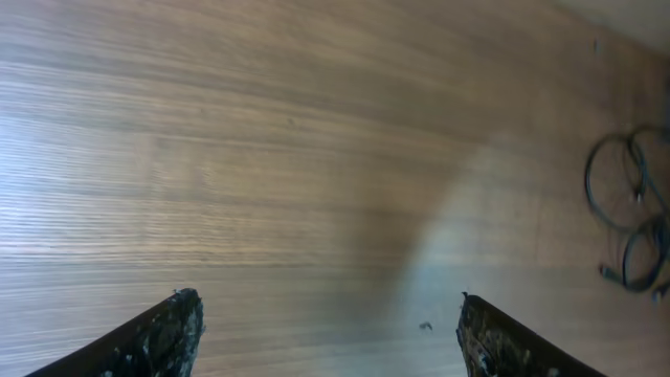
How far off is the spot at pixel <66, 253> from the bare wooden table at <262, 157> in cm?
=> 16.7
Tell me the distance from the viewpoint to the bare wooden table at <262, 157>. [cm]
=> 31.4
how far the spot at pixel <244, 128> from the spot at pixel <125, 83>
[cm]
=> 9.9
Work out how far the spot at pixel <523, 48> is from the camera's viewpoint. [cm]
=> 47.1
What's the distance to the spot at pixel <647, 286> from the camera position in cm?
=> 58.1
